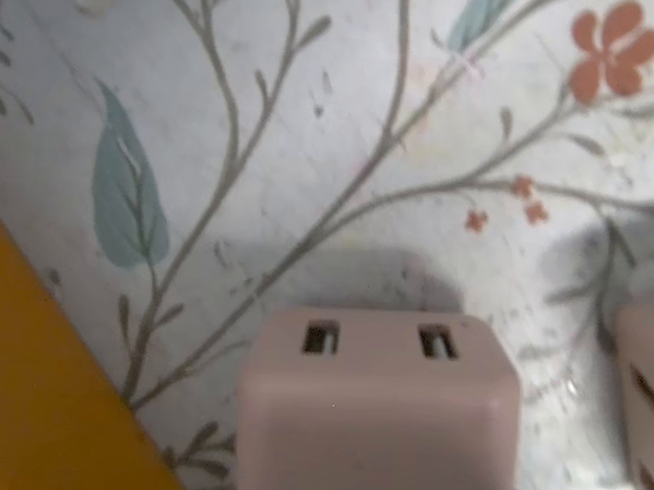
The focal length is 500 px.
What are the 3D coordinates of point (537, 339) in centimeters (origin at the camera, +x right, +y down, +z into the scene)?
(4.0, 1.7, 9.2)

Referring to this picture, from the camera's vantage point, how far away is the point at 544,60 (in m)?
0.08

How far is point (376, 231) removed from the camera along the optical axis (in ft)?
0.30

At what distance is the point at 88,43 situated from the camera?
0.09 meters

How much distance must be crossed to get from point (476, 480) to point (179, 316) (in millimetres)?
62

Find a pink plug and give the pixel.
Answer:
(377, 461)

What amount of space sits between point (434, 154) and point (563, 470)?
0.207 ft

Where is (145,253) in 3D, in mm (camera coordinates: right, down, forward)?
(-34, 1, 100)

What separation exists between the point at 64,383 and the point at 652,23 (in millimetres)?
119

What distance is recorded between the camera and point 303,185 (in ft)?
0.30

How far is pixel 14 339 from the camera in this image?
0.10 m

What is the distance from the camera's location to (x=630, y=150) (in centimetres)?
8.3

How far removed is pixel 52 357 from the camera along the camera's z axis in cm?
9.9

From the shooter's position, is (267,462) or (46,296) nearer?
(267,462)

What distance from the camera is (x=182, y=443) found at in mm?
108

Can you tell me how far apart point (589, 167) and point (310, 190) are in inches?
1.96
